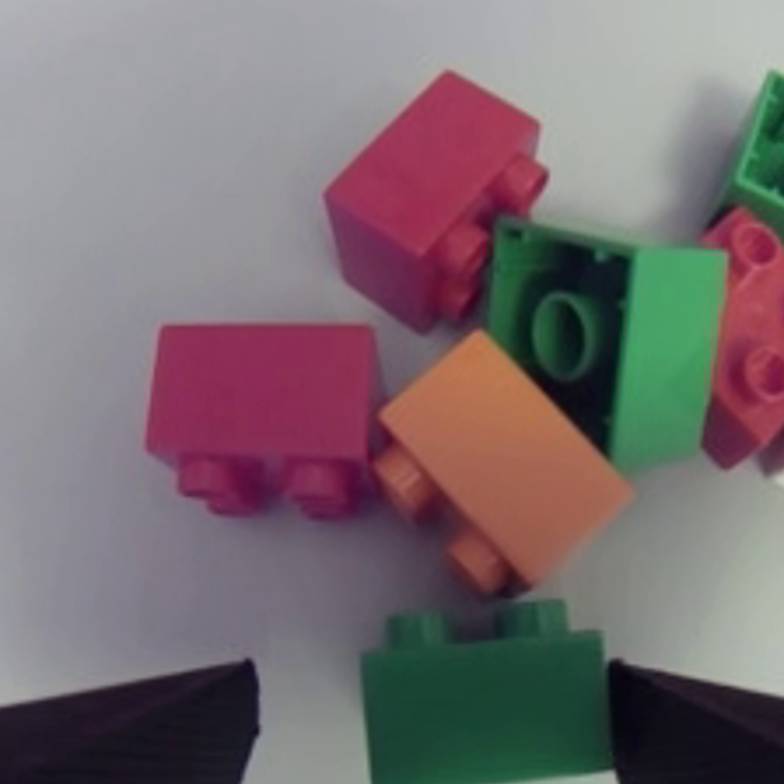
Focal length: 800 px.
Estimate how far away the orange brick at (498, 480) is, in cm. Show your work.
Physical span ~ 3.0 cm
Endpoints: (412, 386), (565, 554)
Span in pixels = sqrt((565 - 412)**2 + (554 - 386)**2) = 227 px
Distance from the camera = focal length * physical span / span in pixels = 800 * 3.0 / 227 = 10.6 cm
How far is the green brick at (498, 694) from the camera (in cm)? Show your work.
Physical span ~ 3.1 cm
Endpoints: (367, 707), (603, 684)
Span in pixels = sqrt((603 - 367)**2 + (707 - 684)**2) = 237 px
Distance from the camera = focal length * physical span / span in pixels = 800 * 3.1 / 237 = 10.5 cm
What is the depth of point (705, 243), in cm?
12.6
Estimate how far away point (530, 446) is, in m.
0.106
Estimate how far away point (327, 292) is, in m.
0.144
